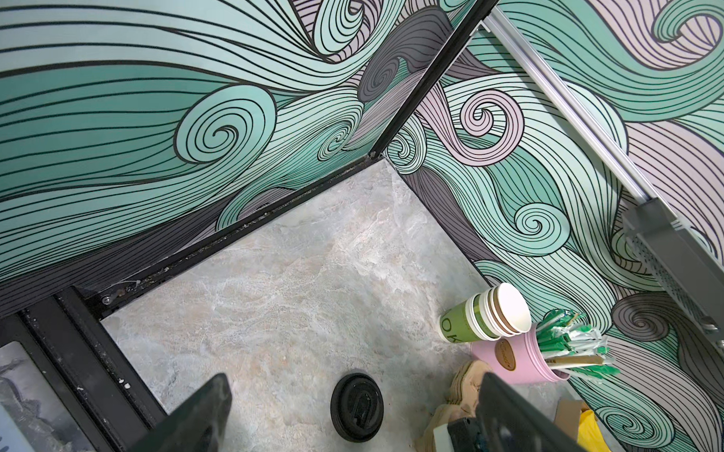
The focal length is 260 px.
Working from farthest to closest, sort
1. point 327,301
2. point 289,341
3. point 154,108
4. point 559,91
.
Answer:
point 559,91, point 327,301, point 289,341, point 154,108

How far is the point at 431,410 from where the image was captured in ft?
1.62

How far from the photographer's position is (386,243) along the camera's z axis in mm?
640

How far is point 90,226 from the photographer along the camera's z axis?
0.891 feet

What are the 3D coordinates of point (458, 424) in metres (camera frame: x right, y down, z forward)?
(0.093, 0.179, 0.247)

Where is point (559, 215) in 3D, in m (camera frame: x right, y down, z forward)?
(0.487, -0.024, 0.656)

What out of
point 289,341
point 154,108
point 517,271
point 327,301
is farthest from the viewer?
point 517,271

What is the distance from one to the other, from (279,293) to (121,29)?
0.36 metres

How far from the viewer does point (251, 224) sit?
1.621 ft

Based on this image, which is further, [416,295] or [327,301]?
[416,295]

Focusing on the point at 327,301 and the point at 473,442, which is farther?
the point at 327,301

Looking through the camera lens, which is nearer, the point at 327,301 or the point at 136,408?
the point at 136,408

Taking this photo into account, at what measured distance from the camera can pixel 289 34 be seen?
28.1 centimetres

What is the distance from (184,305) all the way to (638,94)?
2.787 ft

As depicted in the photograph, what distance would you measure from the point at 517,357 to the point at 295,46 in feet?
2.06

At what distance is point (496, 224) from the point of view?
0.75 m

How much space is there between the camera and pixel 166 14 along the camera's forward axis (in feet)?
0.62

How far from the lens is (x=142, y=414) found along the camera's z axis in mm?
296

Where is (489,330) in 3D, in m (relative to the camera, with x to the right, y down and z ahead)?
(0.240, 0.185, 0.493)

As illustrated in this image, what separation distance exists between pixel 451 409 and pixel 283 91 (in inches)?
20.97

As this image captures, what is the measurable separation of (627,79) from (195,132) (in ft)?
2.38

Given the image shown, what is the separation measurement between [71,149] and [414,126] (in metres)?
0.71

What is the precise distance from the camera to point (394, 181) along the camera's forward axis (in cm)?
77.6
